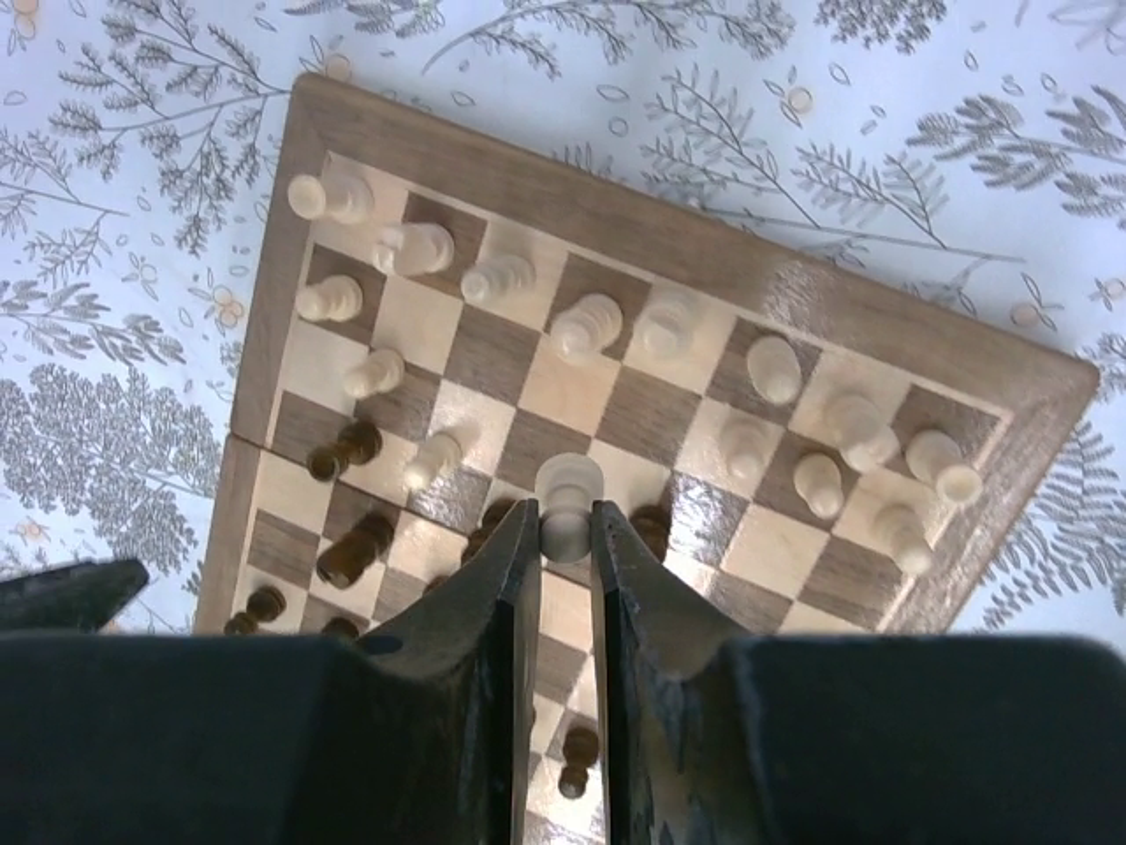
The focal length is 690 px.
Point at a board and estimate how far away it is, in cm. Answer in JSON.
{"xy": [486, 379], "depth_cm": 25.6}
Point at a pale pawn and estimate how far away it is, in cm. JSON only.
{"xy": [380, 374], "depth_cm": 24.9}
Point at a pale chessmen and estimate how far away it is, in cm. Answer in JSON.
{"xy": [936, 462], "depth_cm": 21.6}
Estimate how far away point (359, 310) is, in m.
0.258
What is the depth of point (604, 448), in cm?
25.5
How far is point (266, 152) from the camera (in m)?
0.275
